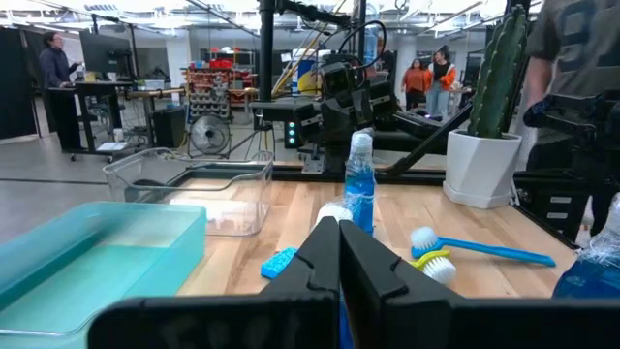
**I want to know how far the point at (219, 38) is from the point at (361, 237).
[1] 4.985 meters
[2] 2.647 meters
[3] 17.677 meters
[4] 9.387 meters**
[1]

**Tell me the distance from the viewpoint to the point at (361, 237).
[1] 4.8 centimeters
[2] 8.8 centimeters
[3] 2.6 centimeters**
[2]

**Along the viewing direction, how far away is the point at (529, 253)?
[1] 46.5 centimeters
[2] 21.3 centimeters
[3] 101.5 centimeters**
[1]

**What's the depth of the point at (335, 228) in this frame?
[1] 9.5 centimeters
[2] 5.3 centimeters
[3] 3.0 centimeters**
[1]

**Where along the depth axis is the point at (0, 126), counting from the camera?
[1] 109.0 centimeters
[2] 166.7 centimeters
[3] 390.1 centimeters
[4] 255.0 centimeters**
[3]

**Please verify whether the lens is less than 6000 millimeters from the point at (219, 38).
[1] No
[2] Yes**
[2]

